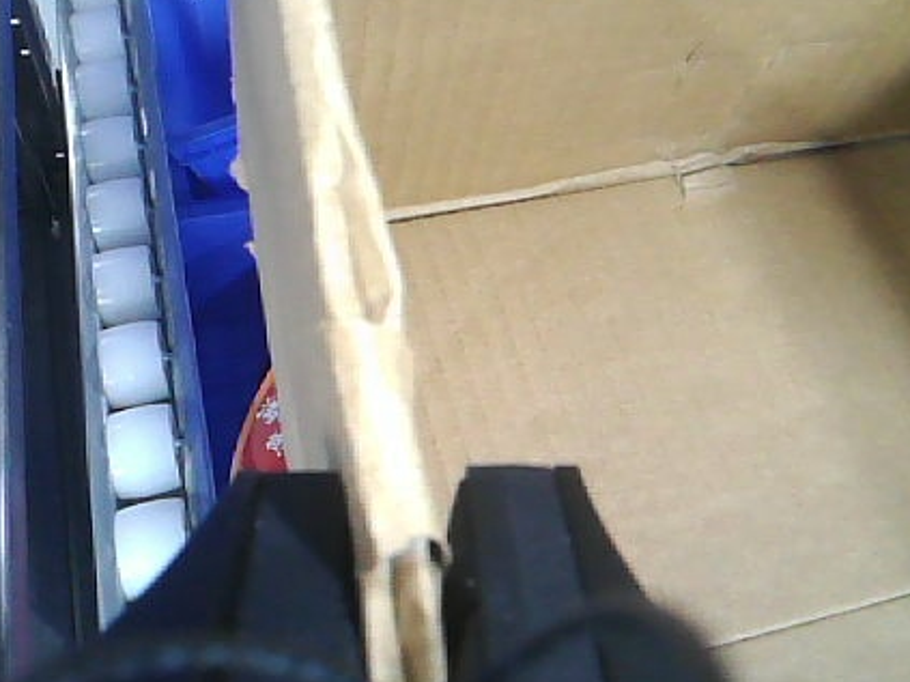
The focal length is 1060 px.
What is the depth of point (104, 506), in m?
0.390
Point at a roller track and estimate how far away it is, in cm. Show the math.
Location: (123, 304)
Edge pixels: (73, 195), (169, 187)
Apparent size = √((169 − 73)² + (195 − 187)²) = 96 px
Physical size ≈ 4.1 cm
Depth = focal length × physical size / apparent size = 1060 × 4.1 / 96 = 45.3 cm
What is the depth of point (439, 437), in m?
0.312
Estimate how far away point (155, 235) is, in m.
0.452
